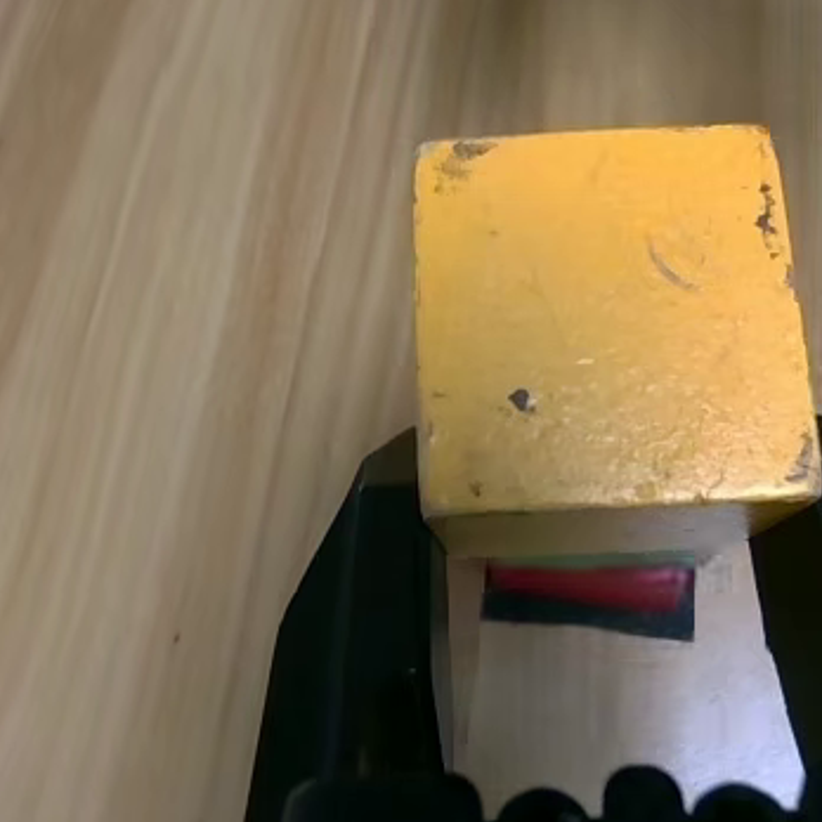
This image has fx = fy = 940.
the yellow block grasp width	1.6 inches
